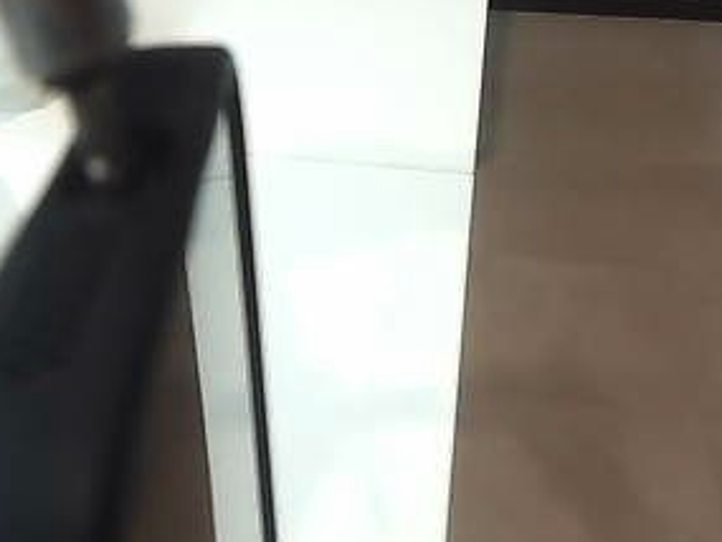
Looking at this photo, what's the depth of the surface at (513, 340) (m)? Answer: about 1.72 m
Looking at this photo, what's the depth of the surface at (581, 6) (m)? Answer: about 2.47 m
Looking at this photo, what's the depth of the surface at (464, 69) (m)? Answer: about 0.87 m
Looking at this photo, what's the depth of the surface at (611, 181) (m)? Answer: about 2.03 m
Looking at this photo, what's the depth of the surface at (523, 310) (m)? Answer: about 1.77 m
